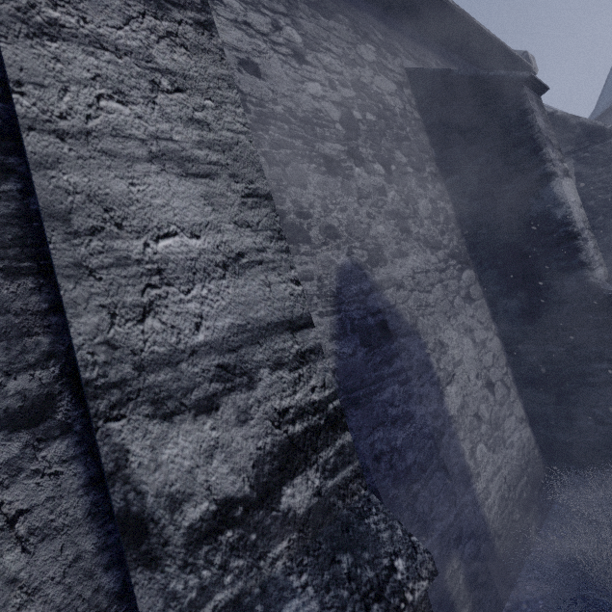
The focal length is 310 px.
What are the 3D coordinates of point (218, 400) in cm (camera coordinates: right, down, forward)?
(-22, 23, 76)

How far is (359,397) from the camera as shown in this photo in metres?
2.40

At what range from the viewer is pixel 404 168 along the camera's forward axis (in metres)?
3.62

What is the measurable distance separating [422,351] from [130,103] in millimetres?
2860

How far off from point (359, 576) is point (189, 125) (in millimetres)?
1301

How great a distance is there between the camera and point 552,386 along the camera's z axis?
3682mm

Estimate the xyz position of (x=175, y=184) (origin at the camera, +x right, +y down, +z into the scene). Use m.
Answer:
(-0.36, -0.34, 0.86)

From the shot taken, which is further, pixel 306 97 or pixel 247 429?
pixel 306 97

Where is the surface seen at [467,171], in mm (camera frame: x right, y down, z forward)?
(2061, -1720, 3937)

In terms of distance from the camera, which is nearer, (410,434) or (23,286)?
(23,286)

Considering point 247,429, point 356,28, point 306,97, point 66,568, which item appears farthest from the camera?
point 356,28

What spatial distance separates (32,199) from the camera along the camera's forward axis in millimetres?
1502

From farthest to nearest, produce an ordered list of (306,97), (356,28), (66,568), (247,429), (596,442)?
(356,28) → (596,442) → (306,97) → (66,568) → (247,429)

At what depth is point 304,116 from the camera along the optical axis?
2814 mm

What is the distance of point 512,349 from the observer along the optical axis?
12.9ft

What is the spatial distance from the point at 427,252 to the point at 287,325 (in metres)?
2.99

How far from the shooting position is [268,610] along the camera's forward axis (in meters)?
0.66

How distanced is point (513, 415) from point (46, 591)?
4.30 meters

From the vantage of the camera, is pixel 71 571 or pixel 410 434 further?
pixel 410 434

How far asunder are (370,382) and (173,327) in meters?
2.02

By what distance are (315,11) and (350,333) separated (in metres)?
3.53

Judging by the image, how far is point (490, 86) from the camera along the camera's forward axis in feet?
11.7

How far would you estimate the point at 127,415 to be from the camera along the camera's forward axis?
647 mm
